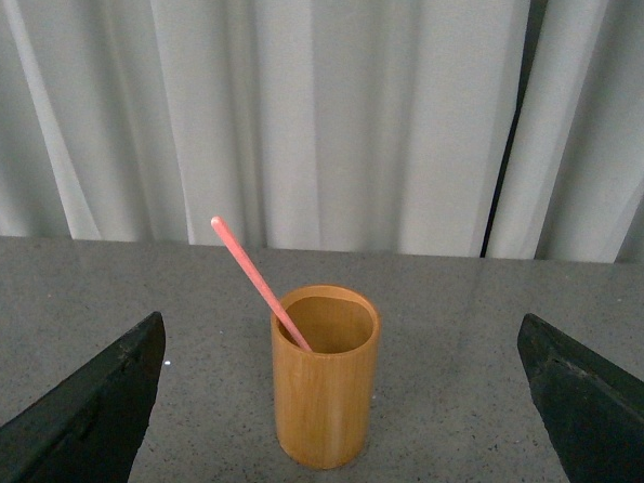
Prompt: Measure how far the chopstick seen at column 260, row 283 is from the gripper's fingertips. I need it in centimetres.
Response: 21.1 cm.

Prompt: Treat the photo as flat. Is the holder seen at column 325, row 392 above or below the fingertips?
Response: Below.

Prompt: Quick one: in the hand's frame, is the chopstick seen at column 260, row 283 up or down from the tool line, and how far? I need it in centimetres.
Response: Down by 11.8 cm.

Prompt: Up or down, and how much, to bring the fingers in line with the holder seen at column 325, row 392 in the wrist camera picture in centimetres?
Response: Down by 18.5 cm.

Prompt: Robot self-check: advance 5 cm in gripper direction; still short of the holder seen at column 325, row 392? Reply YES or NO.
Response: YES.

